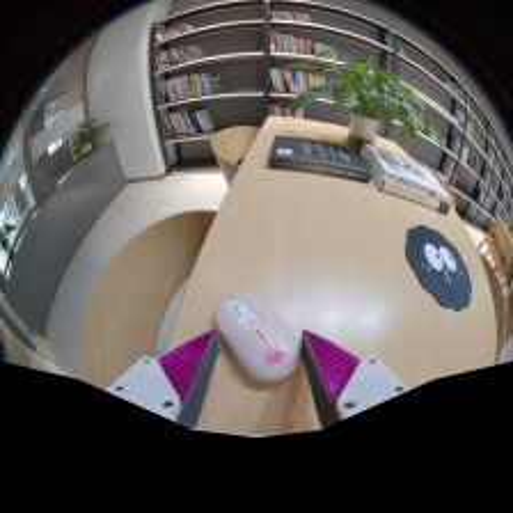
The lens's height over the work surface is 215 mm.
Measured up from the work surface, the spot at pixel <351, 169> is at 28 mm.
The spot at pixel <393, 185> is 24 mm above the work surface.
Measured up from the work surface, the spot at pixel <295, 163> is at 21 mm.
